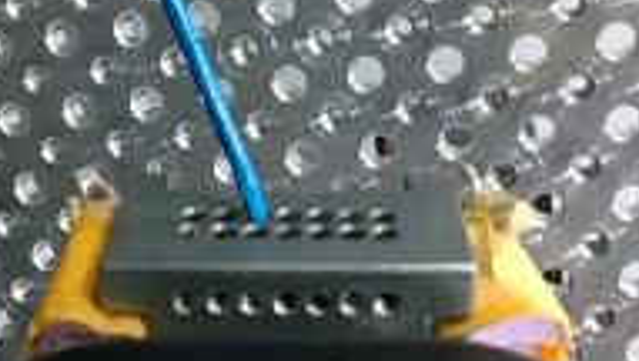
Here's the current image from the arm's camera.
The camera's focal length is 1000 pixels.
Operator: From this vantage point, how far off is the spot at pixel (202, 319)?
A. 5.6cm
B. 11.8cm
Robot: B. 11.8cm
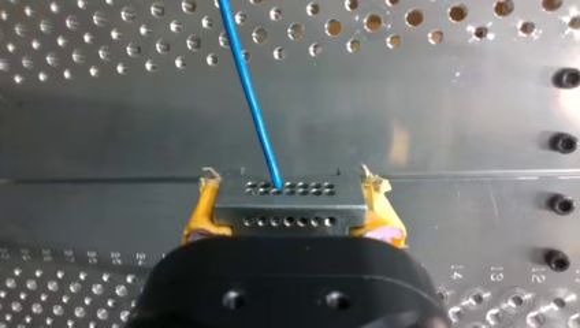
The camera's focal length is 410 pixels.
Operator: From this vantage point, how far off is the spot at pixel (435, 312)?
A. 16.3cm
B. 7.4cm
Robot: B. 7.4cm
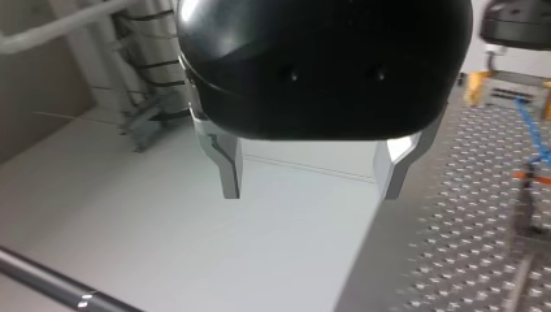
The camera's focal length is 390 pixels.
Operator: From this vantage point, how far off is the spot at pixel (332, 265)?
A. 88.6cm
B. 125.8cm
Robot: B. 125.8cm
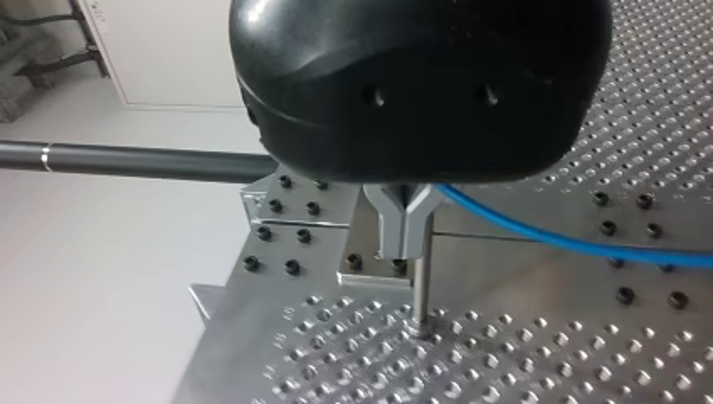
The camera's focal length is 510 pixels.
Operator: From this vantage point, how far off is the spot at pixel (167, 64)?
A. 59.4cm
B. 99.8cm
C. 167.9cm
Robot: C. 167.9cm
